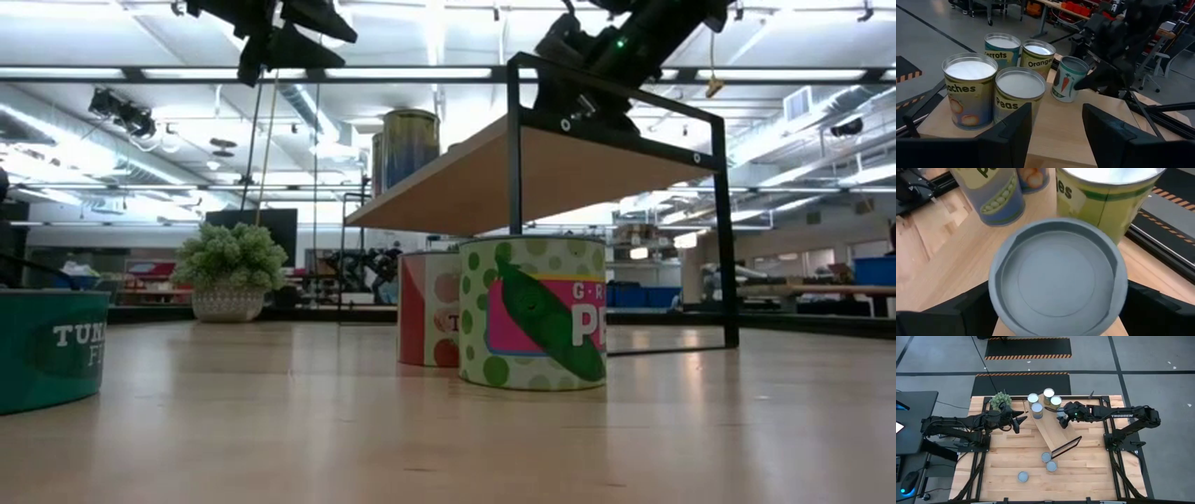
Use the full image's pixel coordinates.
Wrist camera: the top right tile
how far do the fingers have to go forward to get to the carrot can at (x=1067, y=78)
Give it in cm. Tell me briefly.
Still 19.7 cm.
To get my fingers lined up with the carrot can at (x=1067, y=78), which way and how far do I move sideways? Give it in cm. Tell me briefly.
About 3.2 cm right, I think.
